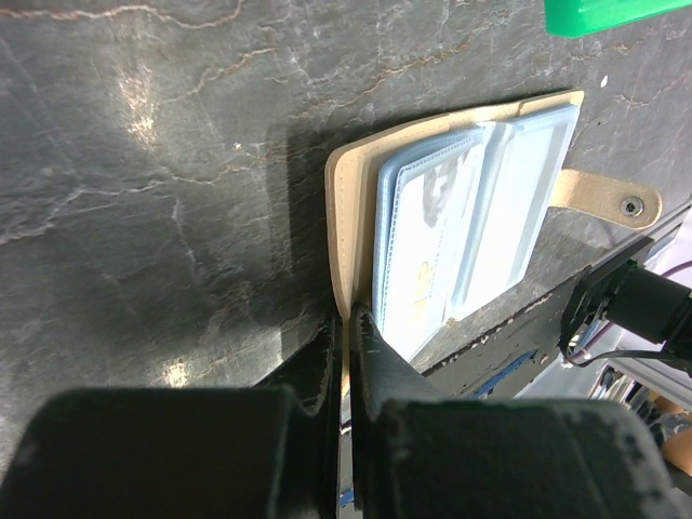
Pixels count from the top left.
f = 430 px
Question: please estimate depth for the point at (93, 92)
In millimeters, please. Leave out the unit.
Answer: 75

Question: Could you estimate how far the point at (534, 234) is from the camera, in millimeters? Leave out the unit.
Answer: 222

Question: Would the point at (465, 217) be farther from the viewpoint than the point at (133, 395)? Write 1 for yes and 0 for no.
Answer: 1

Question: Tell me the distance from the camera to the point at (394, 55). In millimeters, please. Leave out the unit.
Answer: 117

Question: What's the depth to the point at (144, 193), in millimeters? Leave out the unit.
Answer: 89

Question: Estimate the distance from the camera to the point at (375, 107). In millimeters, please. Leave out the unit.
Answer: 122

